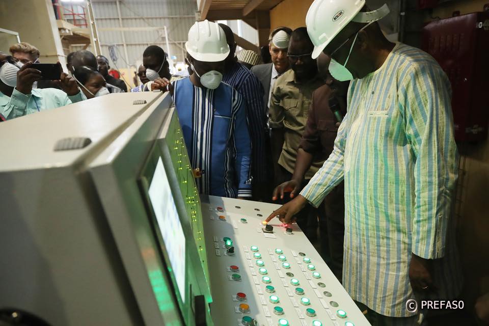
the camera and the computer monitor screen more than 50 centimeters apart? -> yep
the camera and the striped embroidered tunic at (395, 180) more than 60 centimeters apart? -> yep
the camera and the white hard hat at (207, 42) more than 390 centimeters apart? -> nope
